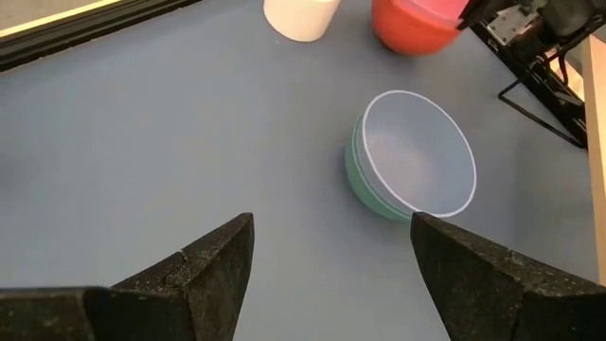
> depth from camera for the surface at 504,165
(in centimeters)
It's 51.3 cm away.
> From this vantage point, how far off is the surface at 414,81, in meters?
Approximately 0.508 m.
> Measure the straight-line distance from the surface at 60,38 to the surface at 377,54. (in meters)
Looks like 0.422 m.
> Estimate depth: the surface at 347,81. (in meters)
The depth is 0.457 m.
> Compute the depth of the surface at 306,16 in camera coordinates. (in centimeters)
Approximately 40.8 cm.
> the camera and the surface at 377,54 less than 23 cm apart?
no
